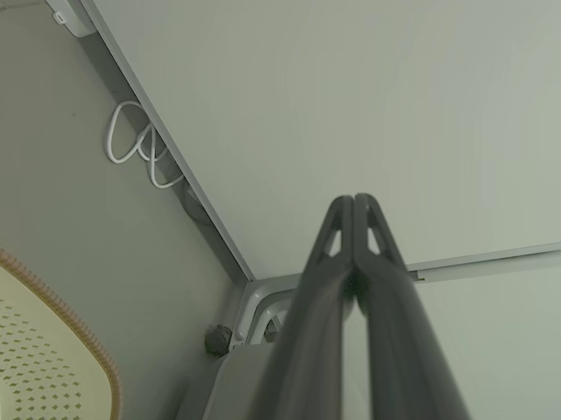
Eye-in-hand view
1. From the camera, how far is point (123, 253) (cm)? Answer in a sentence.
The distance between the camera and point (123, 253) comes out to 76.7 centimetres.
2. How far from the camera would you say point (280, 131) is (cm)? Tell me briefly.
The camera is separated from point (280, 131) by 74.4 centimetres.
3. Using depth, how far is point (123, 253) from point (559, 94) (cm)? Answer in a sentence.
Taking depth into account, point (123, 253) and point (559, 94) are 85.2 centimetres apart.
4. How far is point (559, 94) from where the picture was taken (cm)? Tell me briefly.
The camera sees point (559, 94) at a depth of 56.9 centimetres.
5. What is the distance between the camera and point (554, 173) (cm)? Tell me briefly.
Looking through the camera, point (554, 173) is about 66.3 centimetres away.
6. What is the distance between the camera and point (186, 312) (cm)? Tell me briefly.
In camera coordinates, point (186, 312) has a depth of 90.0 centimetres.
